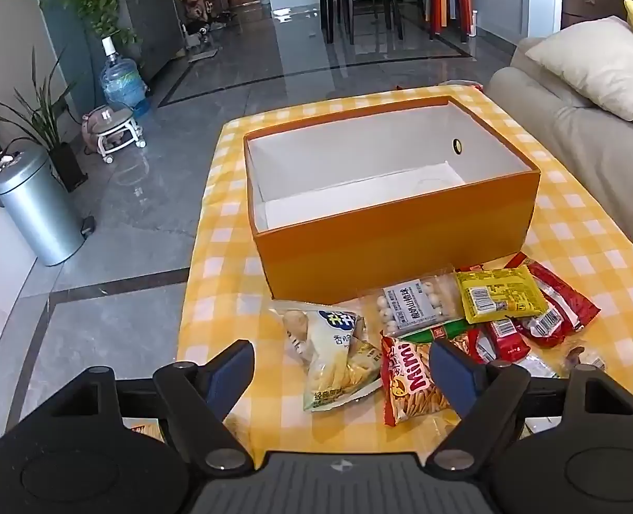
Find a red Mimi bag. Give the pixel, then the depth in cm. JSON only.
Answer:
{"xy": [409, 383], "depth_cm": 29.4}

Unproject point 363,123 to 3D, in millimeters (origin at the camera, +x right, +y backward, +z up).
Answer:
(62, -502, 180)

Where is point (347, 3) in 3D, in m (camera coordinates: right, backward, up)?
(0.211, -2.529, 1.945)

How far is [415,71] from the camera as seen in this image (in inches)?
81.10

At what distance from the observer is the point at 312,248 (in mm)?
352

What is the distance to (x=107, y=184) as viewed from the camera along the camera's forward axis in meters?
1.606

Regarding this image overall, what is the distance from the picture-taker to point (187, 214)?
1.302 metres

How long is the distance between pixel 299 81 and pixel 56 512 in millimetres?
2368

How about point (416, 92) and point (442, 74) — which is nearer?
point (416, 92)

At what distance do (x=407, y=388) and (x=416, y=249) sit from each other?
0.144m

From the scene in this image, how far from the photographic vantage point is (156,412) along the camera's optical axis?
0.284 feet

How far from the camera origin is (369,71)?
2.150 metres

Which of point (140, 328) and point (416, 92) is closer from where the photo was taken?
point (416, 92)

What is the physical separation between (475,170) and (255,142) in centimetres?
29.7

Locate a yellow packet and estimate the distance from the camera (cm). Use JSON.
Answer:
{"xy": [498, 294], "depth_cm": 33.6}

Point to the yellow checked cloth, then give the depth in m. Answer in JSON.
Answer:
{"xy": [594, 245], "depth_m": 0.401}

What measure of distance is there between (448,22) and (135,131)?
247.7cm

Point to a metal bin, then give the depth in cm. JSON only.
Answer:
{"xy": [40, 208], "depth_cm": 110.2}

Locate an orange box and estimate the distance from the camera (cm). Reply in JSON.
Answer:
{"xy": [391, 239], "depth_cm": 36.2}

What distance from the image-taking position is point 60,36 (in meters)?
1.724

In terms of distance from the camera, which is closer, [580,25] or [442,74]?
[580,25]

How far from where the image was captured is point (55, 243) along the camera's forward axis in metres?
1.199
